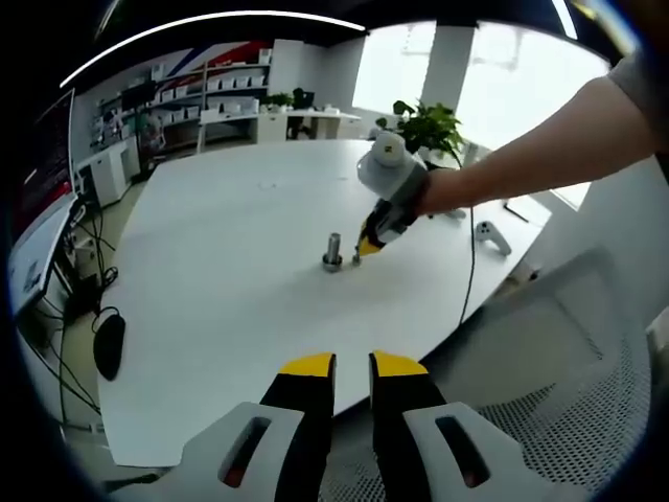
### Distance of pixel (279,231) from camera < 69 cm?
yep

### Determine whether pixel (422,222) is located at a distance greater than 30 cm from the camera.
yep

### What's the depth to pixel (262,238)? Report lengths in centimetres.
approximately 42 cm

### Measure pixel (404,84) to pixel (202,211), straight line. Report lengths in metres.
approximately 3.72 m

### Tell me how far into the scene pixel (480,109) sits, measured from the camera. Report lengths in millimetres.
approximately 1903 mm

